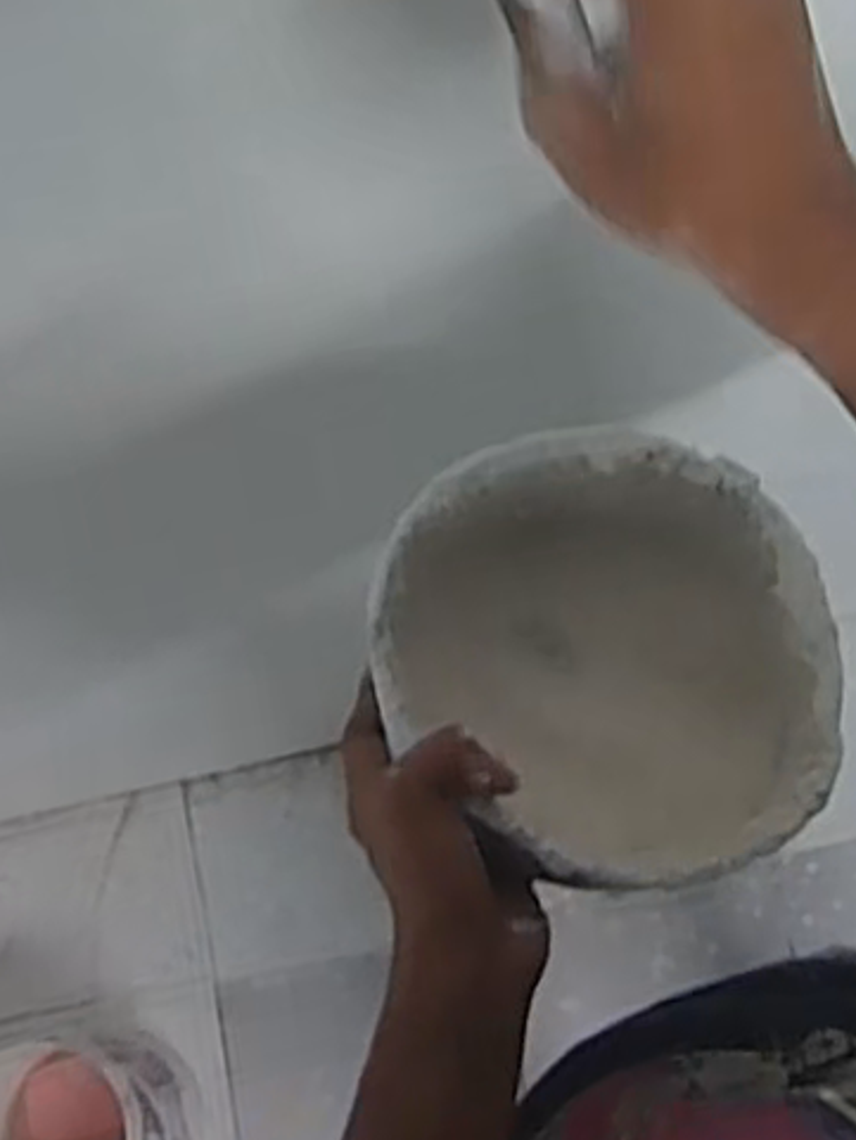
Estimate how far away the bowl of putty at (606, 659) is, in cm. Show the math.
Endpoints: (368, 661), (844, 661)
Real span ≈ 19.7 cm
Span in the image = 844 − 368 = 476 px
Focal length ≈ 1430 px
Depth = focal length × real span ÷ span in the image = 1430 × 19.7 ÷ 476 = 59.2 cm
